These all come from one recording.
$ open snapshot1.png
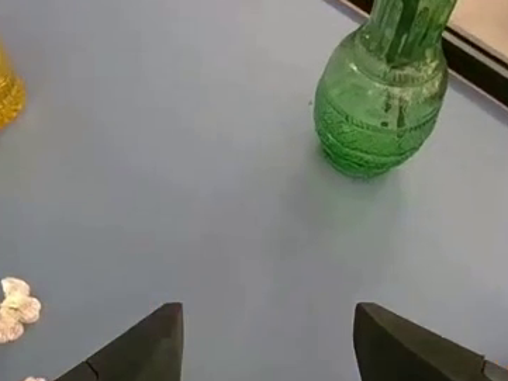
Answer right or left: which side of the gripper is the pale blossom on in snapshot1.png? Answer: Left.
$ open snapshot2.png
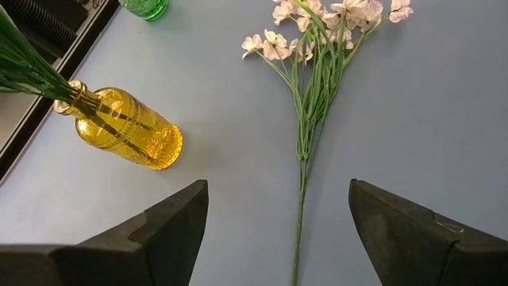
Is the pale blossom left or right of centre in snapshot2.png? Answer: Right.
